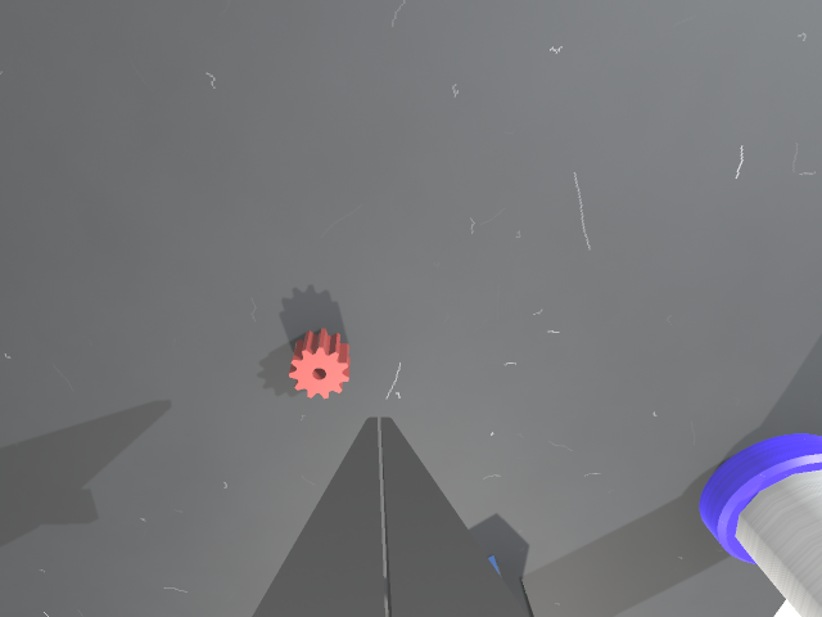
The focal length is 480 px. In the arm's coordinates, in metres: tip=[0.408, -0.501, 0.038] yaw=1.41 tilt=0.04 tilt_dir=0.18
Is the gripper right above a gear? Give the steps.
Gear: pixel (324, 357)
Going straight down, the gripper lands at: (371, 288)
Error right in the image ≈ -0.024 m
Error up in the image ≈ -0.028 m
Image right, in the arm's axes = (cos(yaw), sin(yaw)) = (cos(1.41), sin(1.41)) = (0.160, 0.987)
Image up, in the arm's axes = (-sin(yaw), cos(yaw)) = (-0.987, 0.160)
Move = error right × image right + error up × image up = -0.024 × (0.160, 0.987) + (-0.028) × (-0.987, 0.160) = (0.024, -0.028) m
New position = tip + move = (0.408, -0.501) + (0.024, -0.028) = (0.432, -0.529) m
Length of the move = √(0.024² + (-0.028)²) = 0.037 m
Lined up (within 0.02 m)? 0.037 ≥ 0.02, so no
